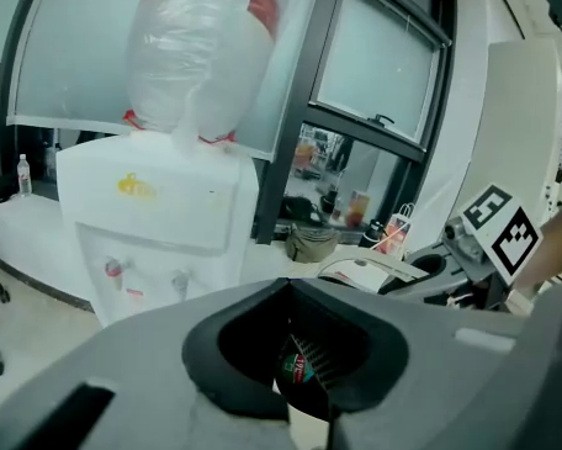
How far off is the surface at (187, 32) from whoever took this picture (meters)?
0.144 m
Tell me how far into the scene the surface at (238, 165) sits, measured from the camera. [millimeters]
279 mm
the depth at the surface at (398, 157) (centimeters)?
114.3 cm
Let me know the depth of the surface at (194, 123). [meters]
0.235 m
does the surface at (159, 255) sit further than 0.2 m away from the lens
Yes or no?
yes
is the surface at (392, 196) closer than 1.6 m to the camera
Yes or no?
yes
